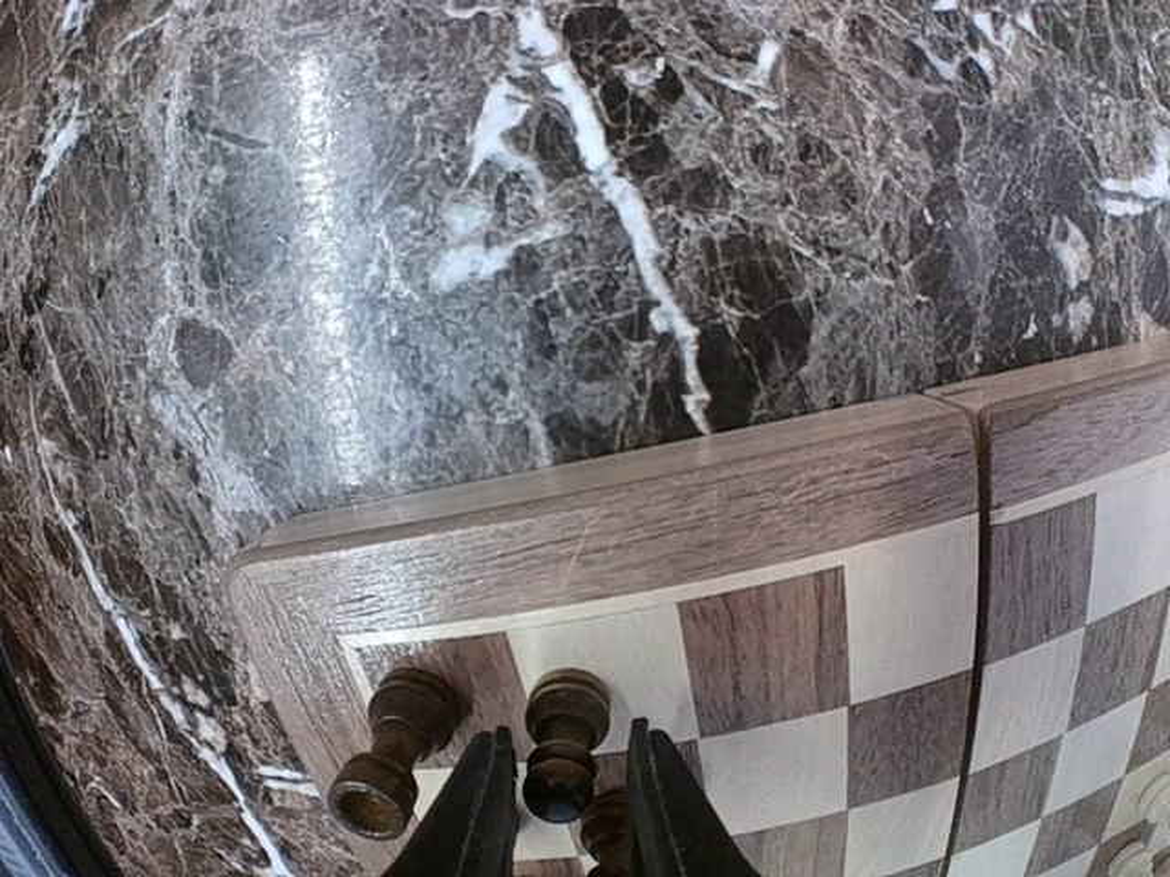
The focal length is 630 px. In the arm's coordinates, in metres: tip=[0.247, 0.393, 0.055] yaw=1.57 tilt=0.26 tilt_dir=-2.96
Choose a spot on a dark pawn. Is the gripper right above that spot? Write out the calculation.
Dark pawn: pixel (563, 728)
Where the gripper would land: (569, 757)
Error right in the image: about -0.001 m
Error up in the image: about 0.003 m
Image right, in the arm's axes = (cos(yaw), sin(yaw)) = (cos(1.57), sin(1.57)) = (0.001, 1.000)
Image up, in the arm's axes = (-sin(yaw), cos(yaw)) = (-1.000, 0.001)
Move = error right * image right + error up * image up = -0.001 * (0.001, 1.000) + 0.003 * (-1.000, 0.001) = (-0.003, -0.001) m
Target = tip + move = (0.247, 0.393) + (-0.003, -0.001) = (0.244, 0.392) m
Distance to move = sqrt((-0.003)^2 + (-0.001)^2) = 0.003 m
Lined up (within 0.02 m)? 0.003 < 0.02, so yes
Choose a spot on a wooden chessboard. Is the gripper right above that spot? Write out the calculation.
Wooden chessboard: pixel (604, 512)
Where the gripper would land: (569, 757)
Error right in the image: about 0.005 m
Error up in the image: about 0.039 m
Image right, in the arm's axes = (cos(yaw), sin(yaw)) = (cos(1.57), sin(1.57)) = (0.001, 1.000)
Image up, in the arm's axes = (-sin(yaw), cos(yaw)) = (-1.000, 0.001)
Move = error right * image right + error up * image up = 0.005 * (0.001, 1.000) + 0.039 * (-1.000, 0.001) = (-0.039, 0.005) m
Target = tip + move = (0.247, 0.393) + (-0.039, 0.005) = (0.208, 0.398) m
Distance to move = sqrt((-0.039)^2 + 0.005^2) = 0.039 m
Lined up (within 0.02 m)? 0.039 >= 0.02, so no
